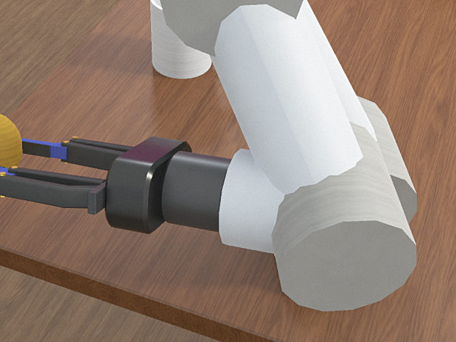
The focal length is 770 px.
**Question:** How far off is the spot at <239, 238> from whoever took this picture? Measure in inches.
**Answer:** 20

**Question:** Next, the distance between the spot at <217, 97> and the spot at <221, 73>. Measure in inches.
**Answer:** 15

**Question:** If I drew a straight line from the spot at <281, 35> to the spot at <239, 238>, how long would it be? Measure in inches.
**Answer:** 5

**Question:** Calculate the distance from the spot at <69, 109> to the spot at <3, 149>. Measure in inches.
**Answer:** 11

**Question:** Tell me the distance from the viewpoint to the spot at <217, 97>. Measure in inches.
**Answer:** 34

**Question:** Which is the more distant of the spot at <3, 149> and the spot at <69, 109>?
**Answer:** spot at <69, 109>

